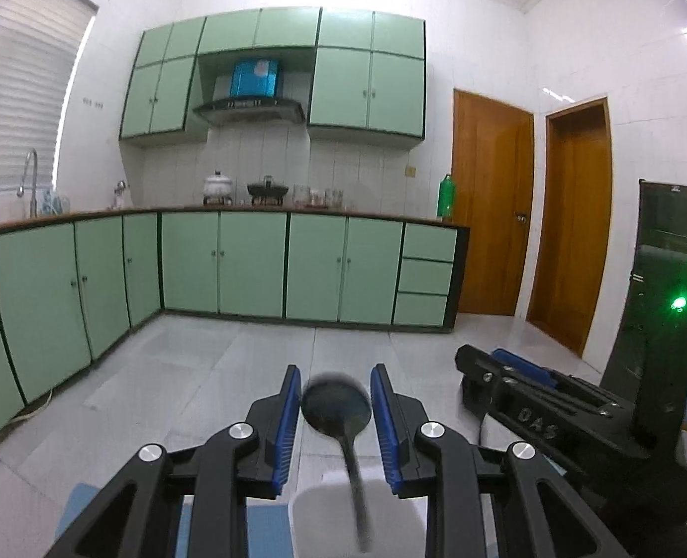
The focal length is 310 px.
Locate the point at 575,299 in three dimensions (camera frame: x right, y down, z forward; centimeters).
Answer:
(189.5, 13.6, 195.3)

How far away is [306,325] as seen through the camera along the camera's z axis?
2.036m

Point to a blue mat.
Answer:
(82,503)

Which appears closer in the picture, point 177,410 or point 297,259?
point 177,410

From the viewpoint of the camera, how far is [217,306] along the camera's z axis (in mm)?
1969

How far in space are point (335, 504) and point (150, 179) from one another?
113.06 inches

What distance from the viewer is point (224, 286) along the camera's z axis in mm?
1935

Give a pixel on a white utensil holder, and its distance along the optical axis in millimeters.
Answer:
[308,527], 125 millimeters

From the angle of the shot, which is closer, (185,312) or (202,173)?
(185,312)

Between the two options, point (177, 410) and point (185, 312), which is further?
point (185, 312)

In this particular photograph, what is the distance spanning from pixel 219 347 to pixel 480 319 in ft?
6.842

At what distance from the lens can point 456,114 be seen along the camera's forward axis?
2.198 meters

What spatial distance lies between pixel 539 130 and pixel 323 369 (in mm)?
2780

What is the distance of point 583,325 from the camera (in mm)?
1814

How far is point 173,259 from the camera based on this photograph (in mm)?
1875

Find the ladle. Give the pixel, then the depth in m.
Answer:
[336, 406], 0.128 m

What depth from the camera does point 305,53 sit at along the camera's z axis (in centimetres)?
175.1

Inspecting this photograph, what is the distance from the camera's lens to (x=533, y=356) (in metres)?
1.748

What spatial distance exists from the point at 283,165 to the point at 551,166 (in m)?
2.353

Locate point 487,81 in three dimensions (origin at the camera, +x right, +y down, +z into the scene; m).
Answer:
(1.313, -1.808, 2.113)
